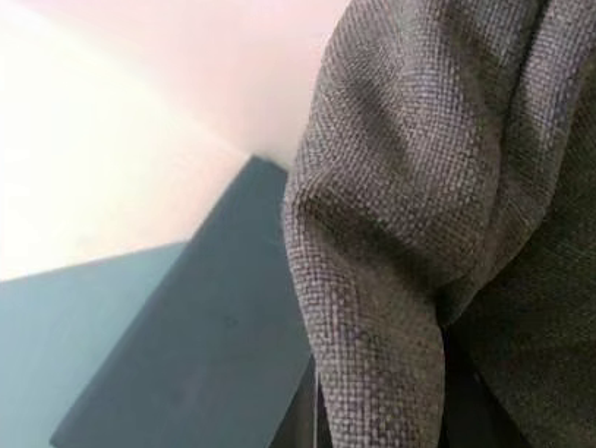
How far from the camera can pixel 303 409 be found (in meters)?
0.074

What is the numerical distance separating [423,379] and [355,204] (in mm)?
24

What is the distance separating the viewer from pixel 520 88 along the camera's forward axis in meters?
0.079

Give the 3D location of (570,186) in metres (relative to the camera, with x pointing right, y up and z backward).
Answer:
(0.040, 0.005, -0.084)

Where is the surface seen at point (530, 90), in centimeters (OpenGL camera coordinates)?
(3.1, 1.8, -7.8)

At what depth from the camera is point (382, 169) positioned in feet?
0.259

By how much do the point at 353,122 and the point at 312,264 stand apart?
0.023 metres

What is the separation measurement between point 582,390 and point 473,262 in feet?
0.120

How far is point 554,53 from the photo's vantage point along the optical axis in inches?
2.99

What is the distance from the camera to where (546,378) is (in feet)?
0.312

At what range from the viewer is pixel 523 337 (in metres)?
0.097

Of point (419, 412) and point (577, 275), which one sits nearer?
point (419, 412)

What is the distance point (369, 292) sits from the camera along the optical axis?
0.231 feet

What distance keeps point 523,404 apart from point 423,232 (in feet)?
0.132

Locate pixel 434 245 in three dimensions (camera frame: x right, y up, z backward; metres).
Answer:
(0.017, -0.003, -0.075)

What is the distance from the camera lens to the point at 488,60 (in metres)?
0.080

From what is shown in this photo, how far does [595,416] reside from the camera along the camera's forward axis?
92 millimetres

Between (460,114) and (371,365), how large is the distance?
3.5 centimetres

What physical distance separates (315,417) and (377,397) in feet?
0.033
